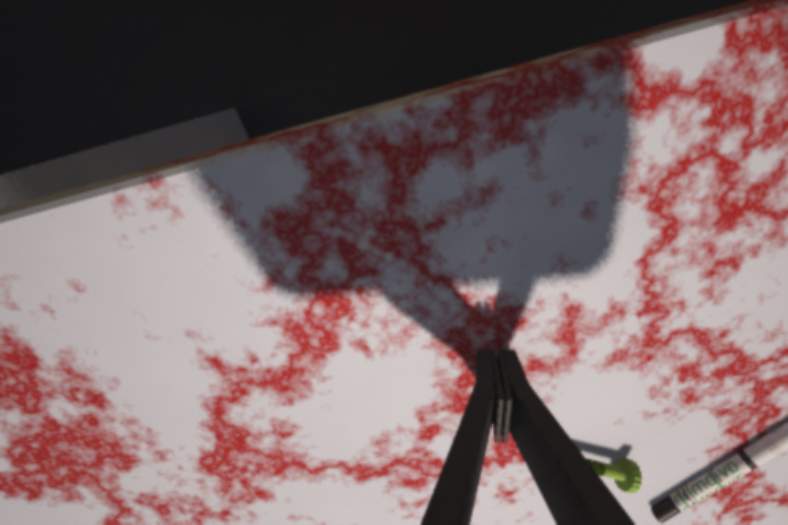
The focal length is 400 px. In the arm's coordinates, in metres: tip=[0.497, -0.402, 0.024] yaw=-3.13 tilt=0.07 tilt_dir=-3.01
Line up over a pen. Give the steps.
Pen: at (774, 443)
Going straight down, the gripper lands at: (492, 359)
Gap right in the image ≈ 0.137 m
Gap up in the image ≈ -0.054 m
Image right, in the arm's axes = (cos(yaw), sin(yaw)) = (cos(-3.13), sin(-3.13)) = (-1.000, -0.012)
Image up, in the arm's axes = (-sin(yaw), cos(yaw)) = (0.012, -1.000)
Move = gap right · image right + gap up · image up = 0.137 · (-1.000, -0.012) + (-0.054) · (0.012, -1.000) = (-0.138, 0.052) m
Goal = tip + move = (0.497, -0.402) + (-0.138, 0.052) = (0.359, -0.350) m
Distance to move = √((-0.138)² + 0.052²) = 0.147 m
Lined up before the move (within 0.02 m)? 0.147 ≥ 0.02, so no
